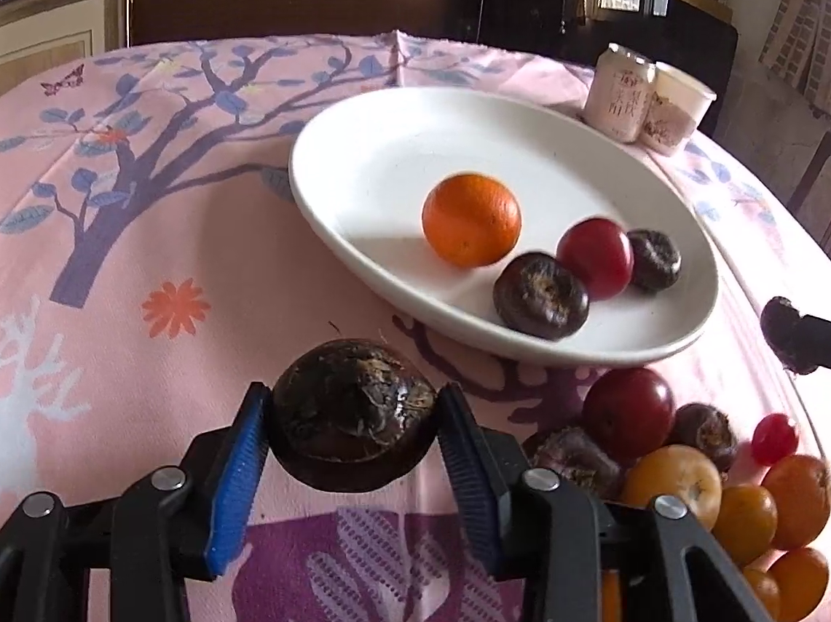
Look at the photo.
**If you stretched a string from the paper cup seen at <680, 99> straight to the small red tomato seen at <596, 250>, how long would it be?**
About 0.301 m, straight-line.

**Work out how far the white plate is from the camera's viewpoint.**
I'd estimate 0.264 m.

**Depth estimate for the dark fruit seen at <352, 408>, please.**
It's about 0.099 m away.

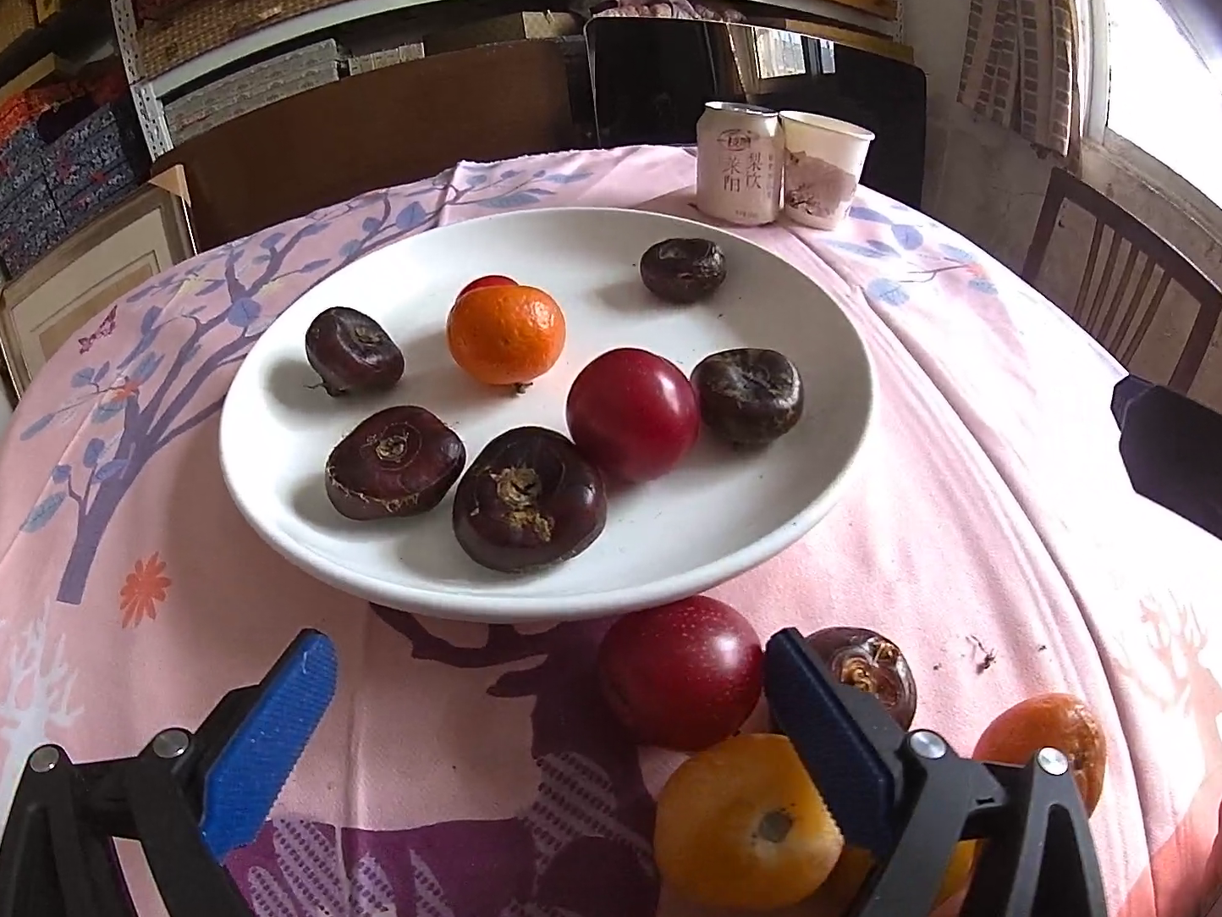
**If you stretched a string from the dark fruit seen at <395, 466> straight to the paper cup seen at <823, 149>, how long would it be?**
About 0.347 m, straight-line.

**Work out how far the drink can is from the camera's viewpoint.**
I'd estimate 0.290 m.

**Depth estimate for the paper cup, please.**
It's about 0.264 m away.

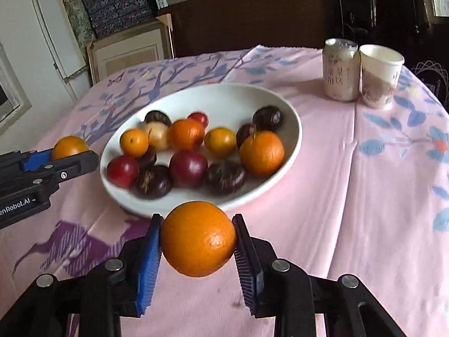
**If you stretched a string from the smooth yellow-orange fruit seen at <197, 234> straight to the can seen at <340, 53>, how long would it be?**
About 0.327 m, straight-line.

**Work out how far the paper cup seen at <380, 63> is from the camera's viewpoint.**
I'd estimate 0.225 m.

**Depth estimate for the smooth yellow-orange fruit seen at <197, 234>, please.**
It's about 0.095 m away.

